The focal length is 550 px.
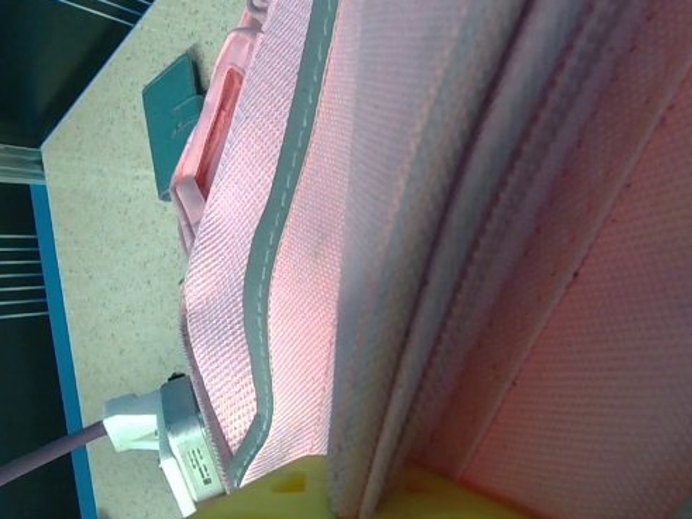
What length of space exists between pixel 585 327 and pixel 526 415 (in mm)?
14

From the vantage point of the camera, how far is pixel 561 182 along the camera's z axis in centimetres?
6.5

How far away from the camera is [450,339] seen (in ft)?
0.23

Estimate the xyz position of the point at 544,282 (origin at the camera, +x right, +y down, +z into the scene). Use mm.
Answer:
(24, 3, 68)

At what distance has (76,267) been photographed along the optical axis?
66.1 centimetres

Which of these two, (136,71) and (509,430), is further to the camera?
(136,71)

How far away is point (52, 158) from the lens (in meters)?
0.70

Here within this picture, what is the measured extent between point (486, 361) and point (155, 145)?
1.537ft

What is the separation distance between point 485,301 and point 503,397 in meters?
0.01

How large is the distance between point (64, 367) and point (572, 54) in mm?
776

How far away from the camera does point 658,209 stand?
6.0cm

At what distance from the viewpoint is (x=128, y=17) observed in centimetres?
56.6

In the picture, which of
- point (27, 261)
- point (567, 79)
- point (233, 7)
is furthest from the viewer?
point (27, 261)

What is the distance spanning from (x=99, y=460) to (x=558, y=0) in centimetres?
70.4

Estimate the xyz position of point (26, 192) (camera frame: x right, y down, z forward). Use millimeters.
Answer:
(-451, -94, 779)

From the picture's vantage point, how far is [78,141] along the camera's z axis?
649 mm

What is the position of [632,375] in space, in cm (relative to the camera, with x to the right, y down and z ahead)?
(3.3, 1.3, 6.2)

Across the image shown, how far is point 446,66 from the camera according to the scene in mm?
64

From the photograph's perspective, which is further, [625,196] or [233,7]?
[233,7]

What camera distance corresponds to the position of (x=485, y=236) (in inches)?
2.61

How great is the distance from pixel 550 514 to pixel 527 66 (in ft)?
0.18

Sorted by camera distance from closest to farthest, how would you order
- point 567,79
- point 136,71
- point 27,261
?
point 567,79
point 136,71
point 27,261

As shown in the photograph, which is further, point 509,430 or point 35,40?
point 35,40
